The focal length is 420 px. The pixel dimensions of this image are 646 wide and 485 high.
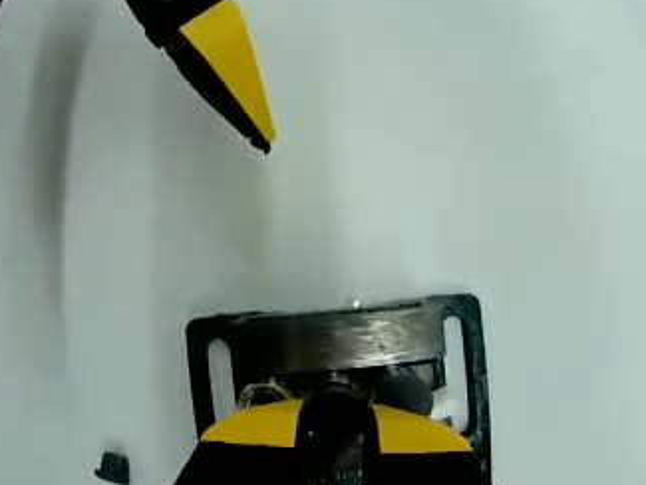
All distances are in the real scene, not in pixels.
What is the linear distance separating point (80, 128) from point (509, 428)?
0.945 ft

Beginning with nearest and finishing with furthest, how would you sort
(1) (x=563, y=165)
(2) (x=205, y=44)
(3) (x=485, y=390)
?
(2) (x=205, y=44)
(3) (x=485, y=390)
(1) (x=563, y=165)

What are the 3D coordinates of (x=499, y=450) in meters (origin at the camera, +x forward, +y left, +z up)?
(0.185, -0.090, -0.109)

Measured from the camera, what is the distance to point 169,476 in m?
0.182

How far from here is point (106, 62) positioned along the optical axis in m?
0.218

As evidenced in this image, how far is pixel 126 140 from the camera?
0.209 meters

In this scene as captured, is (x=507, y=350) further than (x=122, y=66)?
No

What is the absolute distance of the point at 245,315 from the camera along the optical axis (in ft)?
0.634

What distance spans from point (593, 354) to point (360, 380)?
0.463 ft

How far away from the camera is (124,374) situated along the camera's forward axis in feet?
0.624

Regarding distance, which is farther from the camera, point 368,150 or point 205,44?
point 368,150

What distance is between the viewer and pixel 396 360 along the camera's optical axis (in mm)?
148

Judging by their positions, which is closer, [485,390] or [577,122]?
[485,390]

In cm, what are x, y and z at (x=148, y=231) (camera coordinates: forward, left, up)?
(20.2, 8.9, 0.4)

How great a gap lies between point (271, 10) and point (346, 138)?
96mm

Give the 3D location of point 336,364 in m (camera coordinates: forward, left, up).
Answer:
(0.148, -0.005, -0.044)

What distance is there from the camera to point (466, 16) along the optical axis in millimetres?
224

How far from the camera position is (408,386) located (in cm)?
13.4

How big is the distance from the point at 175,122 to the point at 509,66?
0.645 ft

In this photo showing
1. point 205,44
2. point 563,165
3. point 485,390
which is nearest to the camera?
point 205,44

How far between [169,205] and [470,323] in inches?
6.26

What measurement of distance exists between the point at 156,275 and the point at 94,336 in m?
0.049

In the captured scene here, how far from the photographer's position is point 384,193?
20.5 cm
